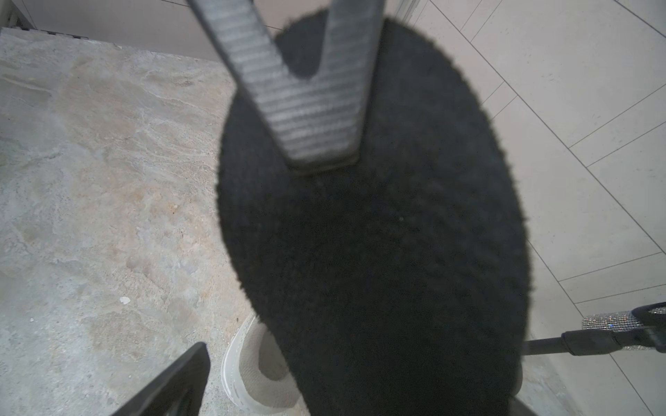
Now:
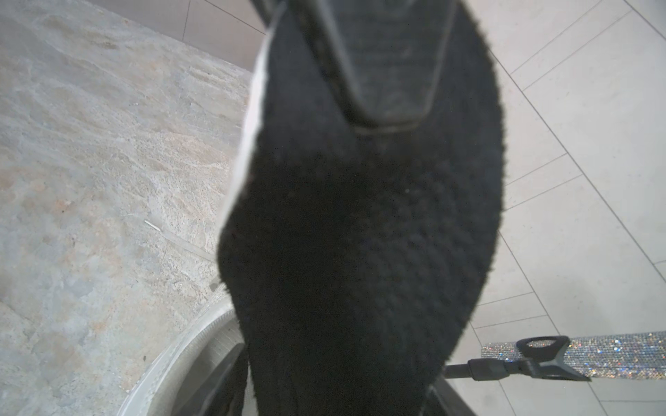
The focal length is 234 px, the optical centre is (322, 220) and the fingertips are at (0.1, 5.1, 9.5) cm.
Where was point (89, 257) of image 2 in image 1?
[193, 244]
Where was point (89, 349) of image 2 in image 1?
[200, 311]
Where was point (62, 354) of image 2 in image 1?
[184, 313]
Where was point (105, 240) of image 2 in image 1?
[202, 231]
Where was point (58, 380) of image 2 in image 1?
[184, 331]
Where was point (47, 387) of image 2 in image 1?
[178, 335]
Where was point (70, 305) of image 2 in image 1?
[185, 280]
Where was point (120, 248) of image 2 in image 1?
[212, 237]
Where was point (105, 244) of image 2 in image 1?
[202, 234]
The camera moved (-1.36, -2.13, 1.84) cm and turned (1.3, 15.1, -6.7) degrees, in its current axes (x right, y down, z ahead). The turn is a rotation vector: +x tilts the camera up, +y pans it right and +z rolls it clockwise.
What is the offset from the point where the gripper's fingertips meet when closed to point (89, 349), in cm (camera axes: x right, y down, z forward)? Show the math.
In image 1: (200, 311)
Lens distortion: small
With the camera's turn undone = (200, 311) rotated by (-1.3, -15.1, 6.7) degrees = (91, 315)
Parallax in y = 315 − 349 = -34 px
Pixels from centre = 315 − 220 = 95 px
Depth = (focal length × move down − pixels from centre × move ahead) ÷ parallax = (234 × (-2.13) − 95 × 1.84) ÷ (-34) = (-498.42 − 174.8) ÷ (-34) = -673.22 ÷ (-34) = 19.8 cm
Right of the camera ≈ -19.8 cm
Down from the camera ≈ 10.2 cm
From the fingertips = (right, down, depth) − fingertips = (-19.8, 10.2, 19.8) − (0.1, 5.1, 9.5) = (-19.9, 5.1, 10.3) cm
Between the fingers? no
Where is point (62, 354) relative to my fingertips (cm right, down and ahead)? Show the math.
In image 1: (184, 313)
Lens distortion: small
With the camera's turn undone = (184, 313) rotated by (-1.3, -15.1, 6.7) degrees = (66, 317)
Parallax in y = 317 − 354 = -37 px
Pixels from centre = 317 − 220 = 97 px
Depth = (focal length × move down − pixels from centre × move ahead) ÷ parallax = (234 × (-2.13) − 97 × 1.84) ÷ (-37) = (-498.42 − 178.48) ÷ (-37) = -676.9 ÷ (-37) = 18.3 cm
Right of the camera ≈ -20.5 cm
Down from the camera ≈ 9.8 cm
From the fingertips = (right, down, depth) − fingertips = (-20.5, 9.8, 18.3) − (0.1, 5.1, 9.5) = (-20.6, 4.7, 8.8) cm
Between the fingers? no
